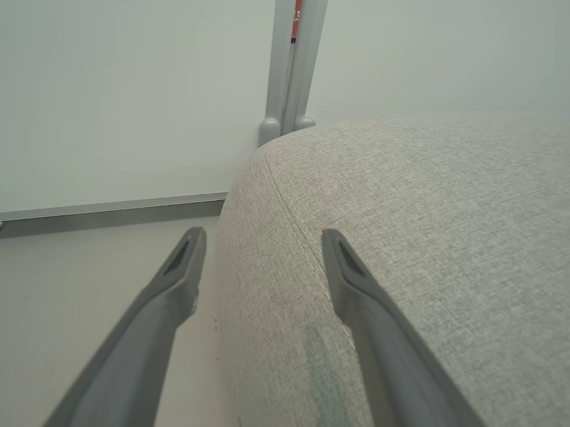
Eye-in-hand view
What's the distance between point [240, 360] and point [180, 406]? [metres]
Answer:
Approximately 0.224 metres.
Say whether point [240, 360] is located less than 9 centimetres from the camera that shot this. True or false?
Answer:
False.
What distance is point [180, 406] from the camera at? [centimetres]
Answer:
Approximately 33.8 centimetres.
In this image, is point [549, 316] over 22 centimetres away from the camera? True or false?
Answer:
False.
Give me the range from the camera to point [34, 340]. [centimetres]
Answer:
Approximately 35.8 centimetres.
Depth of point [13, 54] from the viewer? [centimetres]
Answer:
Approximately 31.3 centimetres.
